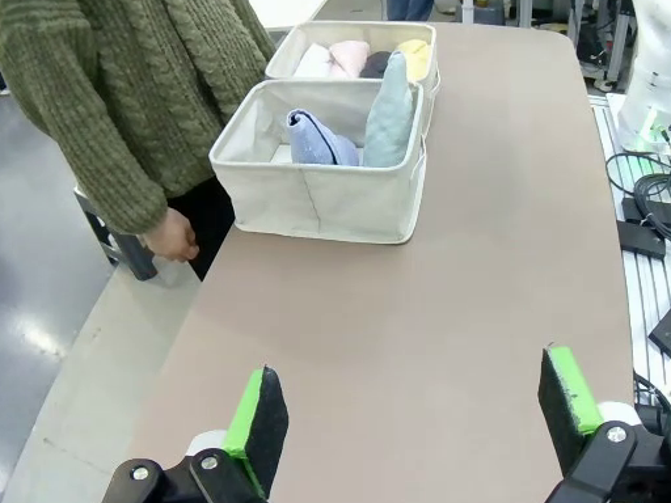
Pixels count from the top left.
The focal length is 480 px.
Prompt: Which one's nearer, pixel 49,68 or pixel 380,240? Answer in a sentence.
Response: Pixel 49,68 is closer to the camera.

Prompt: Which object, pixel 602,126 or pixel 460,273, has more distance to the camera? Answer in a sentence.
Response: Pixel 602,126 is deeper.

Prompt: How much is the distance from pixel 405,275 to pixel 380,240? Tell me briefly.
Response: 6.6 centimeters

Prompt: Please give distance of pixel 602,126 from pixel 375,176. Tell me briefly.
Response: About 75.7 centimeters.

